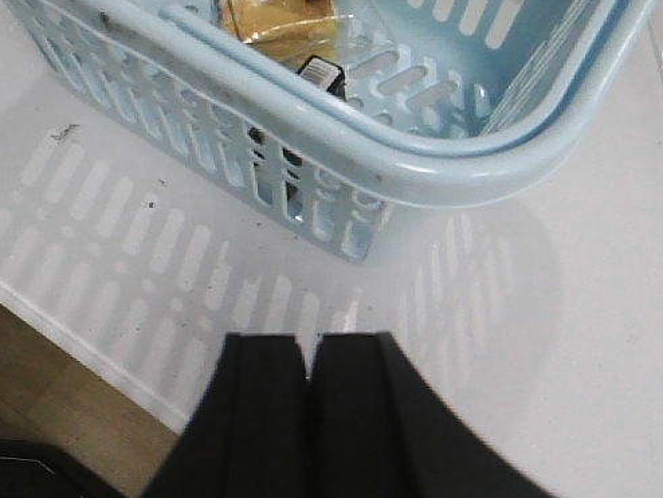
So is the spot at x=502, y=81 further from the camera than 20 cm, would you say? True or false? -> true
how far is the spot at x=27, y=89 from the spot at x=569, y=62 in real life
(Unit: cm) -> approx 33.4 cm
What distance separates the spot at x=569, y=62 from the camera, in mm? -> It's roughly 225 mm from the lens.
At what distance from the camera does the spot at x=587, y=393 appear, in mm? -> Around 375 mm.
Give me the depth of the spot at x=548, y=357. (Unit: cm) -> Approximately 38.0 cm.
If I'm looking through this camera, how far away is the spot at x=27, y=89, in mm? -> I'd estimate 411 mm.
